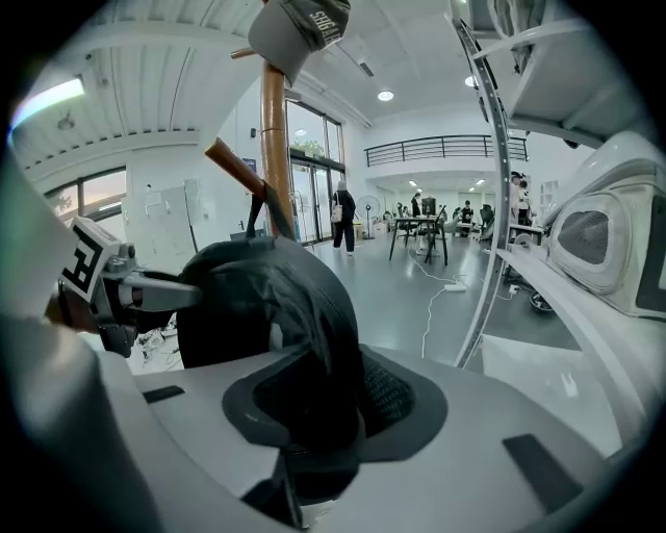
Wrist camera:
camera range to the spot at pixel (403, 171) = 4703 mm.
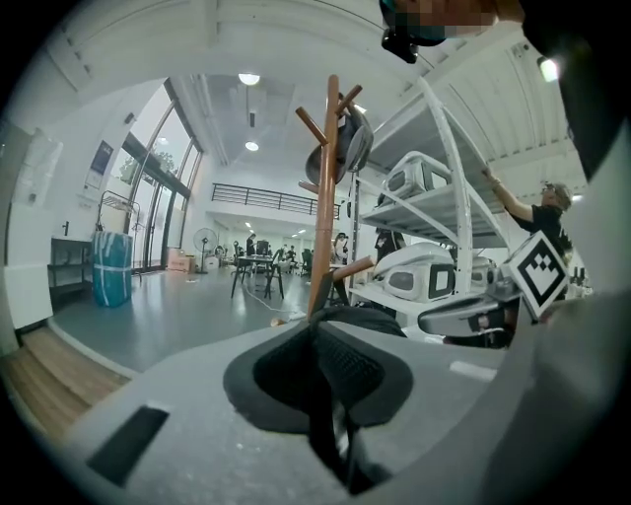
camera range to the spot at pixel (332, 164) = 274 mm.
